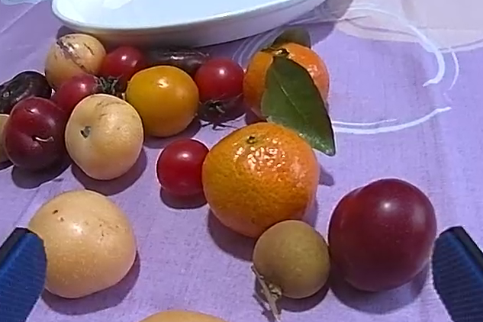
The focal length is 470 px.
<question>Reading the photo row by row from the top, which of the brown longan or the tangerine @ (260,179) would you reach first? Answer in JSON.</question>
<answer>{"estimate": "the tangerine"}</answer>
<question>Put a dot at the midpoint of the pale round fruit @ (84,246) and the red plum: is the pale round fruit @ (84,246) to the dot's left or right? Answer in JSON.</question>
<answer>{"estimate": "left"}</answer>
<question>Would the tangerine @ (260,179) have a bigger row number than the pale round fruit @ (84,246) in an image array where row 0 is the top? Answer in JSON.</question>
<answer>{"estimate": "no"}</answer>
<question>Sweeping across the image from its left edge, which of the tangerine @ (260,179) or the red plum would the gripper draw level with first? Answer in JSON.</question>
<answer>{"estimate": "the tangerine"}</answer>
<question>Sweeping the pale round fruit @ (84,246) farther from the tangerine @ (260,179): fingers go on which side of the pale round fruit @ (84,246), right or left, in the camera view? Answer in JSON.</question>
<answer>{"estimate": "right"}</answer>
